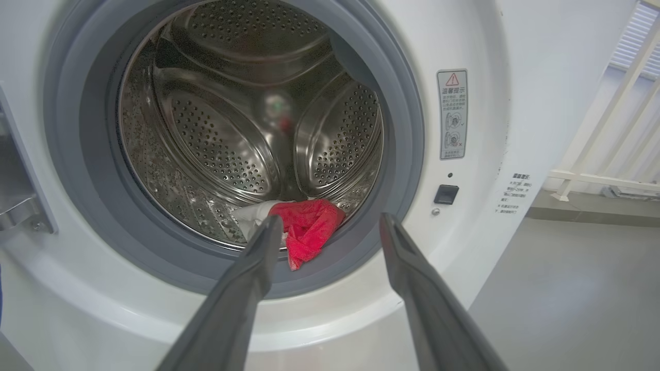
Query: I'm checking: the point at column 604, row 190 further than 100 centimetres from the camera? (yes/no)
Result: Yes.
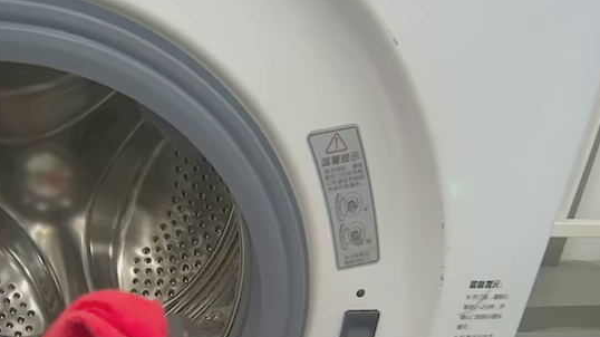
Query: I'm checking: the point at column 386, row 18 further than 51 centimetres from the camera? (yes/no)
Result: No.
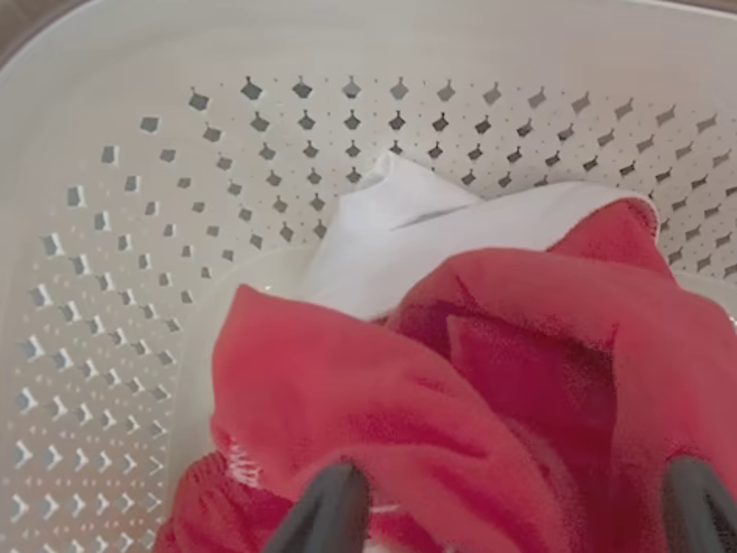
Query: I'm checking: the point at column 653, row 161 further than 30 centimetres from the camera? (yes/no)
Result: No.
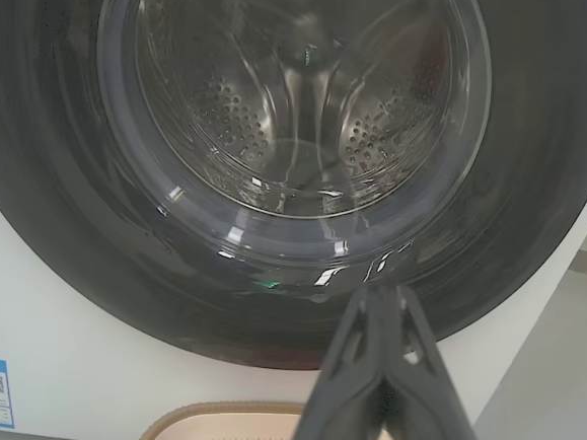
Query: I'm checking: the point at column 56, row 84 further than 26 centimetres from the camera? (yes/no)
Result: Yes.
